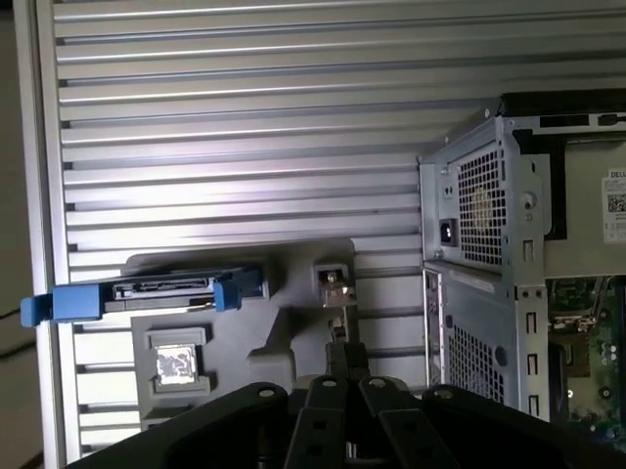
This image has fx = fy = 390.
> So how far away from us is the point at (56, 49) in this picture (cm)? Roughly is fine. Answer in a sentence.
I'd say 37 cm.
> Which of the two, the point at (31, 164) or the point at (208, 299), is further from the camera? Answer in a sentence.
The point at (31, 164) lies farther out.
> From this vantage point, how far off is the point at (46, 28) (cm)? Roughly is fine. Tell me briefly.
Close to 37 cm.
> Report the depth value at the point at (290, 293). Answer in cm. Roughly is fine. Tell me briefly.
Looks like 37 cm.
> Estimate the distance from the camera to the point at (444, 208). Answer in cm. Roughly is fine. Tell me briefly.
Close to 34 cm.
> Quick one: depth of the point at (477, 89) (cm)? Roughly is fine. Tell me briefly.
37 cm, roughly.
